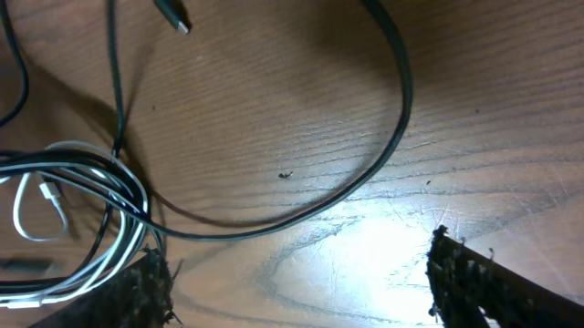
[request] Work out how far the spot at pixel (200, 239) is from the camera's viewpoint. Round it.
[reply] ~23 centimetres
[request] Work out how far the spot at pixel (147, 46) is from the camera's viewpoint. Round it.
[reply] ~20 centimetres
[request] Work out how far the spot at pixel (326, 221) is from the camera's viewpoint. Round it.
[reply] ~20 centimetres
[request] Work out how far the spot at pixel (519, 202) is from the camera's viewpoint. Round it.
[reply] ~16 centimetres
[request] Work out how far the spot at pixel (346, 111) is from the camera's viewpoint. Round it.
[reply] ~17 centimetres
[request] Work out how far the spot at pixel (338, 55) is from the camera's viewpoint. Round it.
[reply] ~17 centimetres
